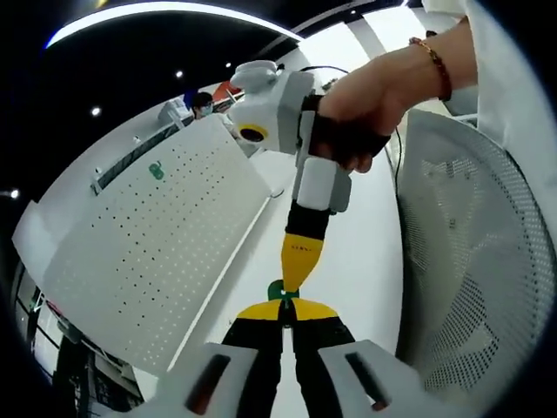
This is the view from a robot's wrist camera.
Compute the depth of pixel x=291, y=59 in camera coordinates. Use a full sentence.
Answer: In camera coordinates, pixel x=291, y=59 has a depth of 394.7 centimetres.
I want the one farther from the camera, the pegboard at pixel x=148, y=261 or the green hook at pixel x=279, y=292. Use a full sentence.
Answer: Between the pegboard at pixel x=148, y=261 and the green hook at pixel x=279, y=292, the one lying at greater depth is the pegboard.
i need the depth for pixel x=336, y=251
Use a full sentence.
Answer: Pixel x=336, y=251 lies at roughly 32.1 centimetres from the camera.
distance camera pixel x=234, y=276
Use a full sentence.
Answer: Looking through the camera, pixel x=234, y=276 is about 43.2 centimetres away.
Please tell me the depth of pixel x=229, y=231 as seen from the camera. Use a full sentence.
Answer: The camera is separated from pixel x=229, y=231 by 51.3 centimetres.
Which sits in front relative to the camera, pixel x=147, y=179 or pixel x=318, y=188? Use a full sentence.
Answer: Depth-wise, of pixel x=147, y=179 and pixel x=318, y=188, the nearer is pixel x=318, y=188.
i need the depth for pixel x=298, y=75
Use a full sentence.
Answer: The distance from the camera to pixel x=298, y=75 is 12.1 centimetres.
